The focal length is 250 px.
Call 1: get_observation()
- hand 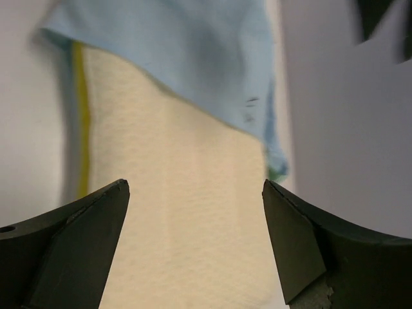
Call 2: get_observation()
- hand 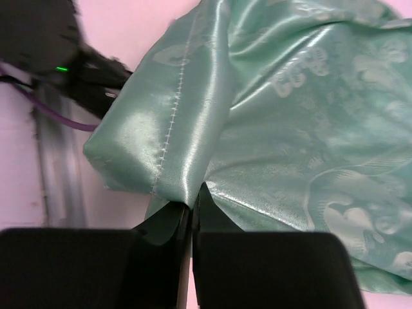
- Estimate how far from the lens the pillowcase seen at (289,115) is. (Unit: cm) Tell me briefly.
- Estimated at 29.6cm.
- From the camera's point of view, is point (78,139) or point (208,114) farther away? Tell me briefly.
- Probably point (78,139).
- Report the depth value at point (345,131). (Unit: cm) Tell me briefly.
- Its depth is about 30.6cm.
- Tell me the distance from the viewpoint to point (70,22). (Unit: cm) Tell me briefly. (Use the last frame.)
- Roughly 16.5cm.
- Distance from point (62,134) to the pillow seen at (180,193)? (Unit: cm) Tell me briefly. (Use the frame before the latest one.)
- Best guess: 17.7cm.
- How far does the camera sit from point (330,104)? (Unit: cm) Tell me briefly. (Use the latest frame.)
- Approximately 30.7cm.
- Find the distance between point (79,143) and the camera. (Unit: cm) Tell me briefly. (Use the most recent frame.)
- 31.3cm or so.
